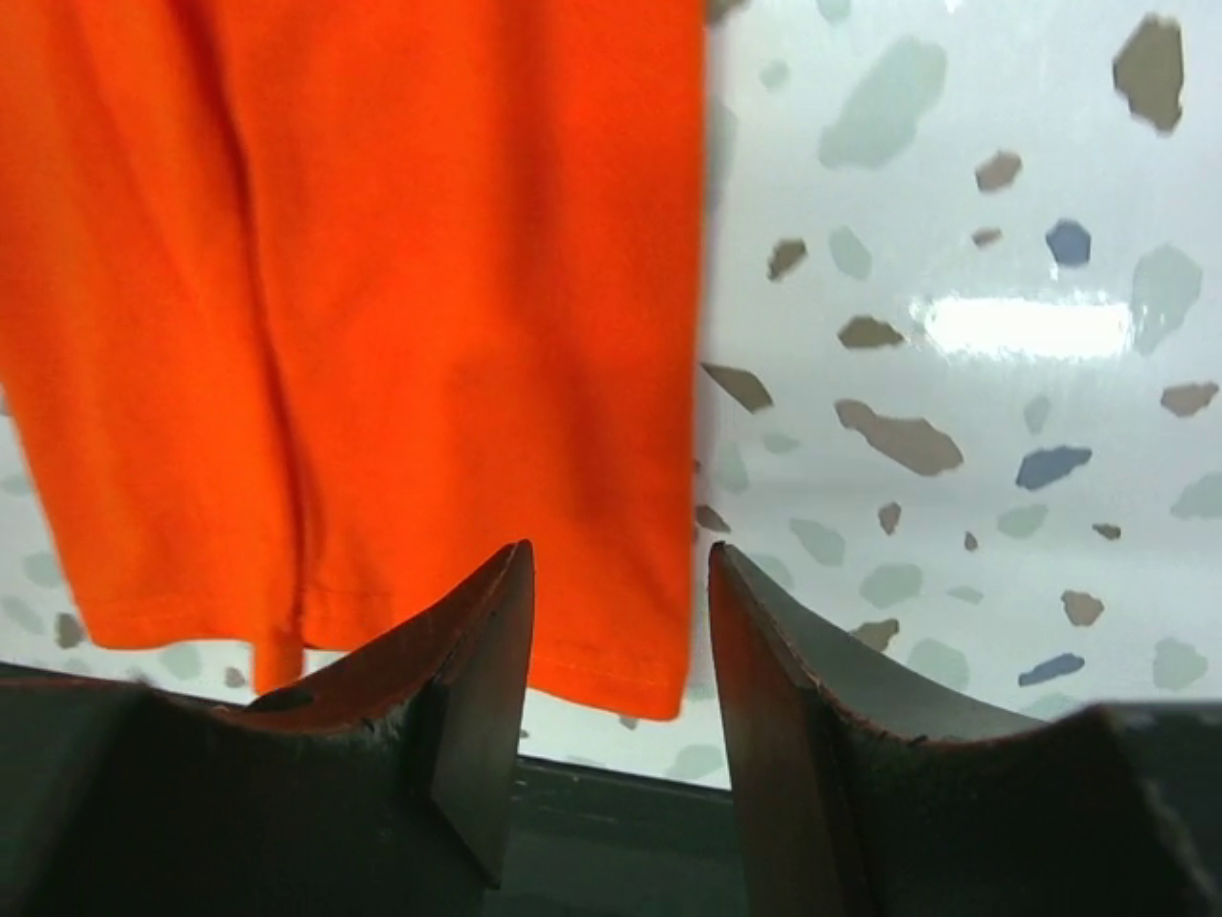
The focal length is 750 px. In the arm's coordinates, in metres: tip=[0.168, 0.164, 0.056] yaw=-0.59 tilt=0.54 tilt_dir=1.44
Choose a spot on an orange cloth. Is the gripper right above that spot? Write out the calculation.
Orange cloth: pixel (350, 266)
Spot straight below the gripper: (664, 479)
Error right in the picture: about -0.077 m
Error up in the picture: about 0.049 m
Picture right, in the arm's axes = (cos(yaw), sin(yaw)) = (cos(-0.59), sin(-0.59)) = (0.831, -0.556)
Picture up, in the arm's axes = (-sin(yaw), cos(yaw)) = (0.556, 0.831)
Move = error right * picture right + error up * picture up = -0.077 * (0.831, -0.556) + 0.049 * (0.556, 0.831) = (-0.037, 0.084) m
Target = tip + move = (0.168, 0.164) + (-0.037, 0.084) = (0.131, 0.248) m
Length of the move = sqrt((-0.037)^2 + 0.084^2) = 0.092 m
Lined up (within 0.02 m)? 0.092 >= 0.02, so no
